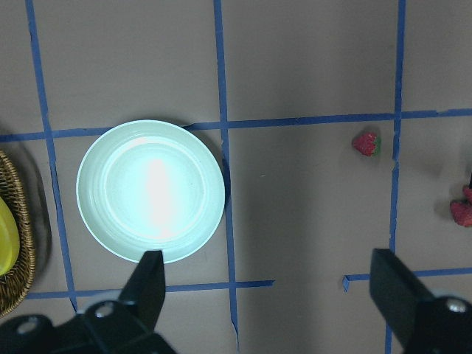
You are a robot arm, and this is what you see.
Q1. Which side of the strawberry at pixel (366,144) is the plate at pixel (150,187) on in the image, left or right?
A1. left

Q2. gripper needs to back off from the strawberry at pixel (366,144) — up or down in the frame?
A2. down

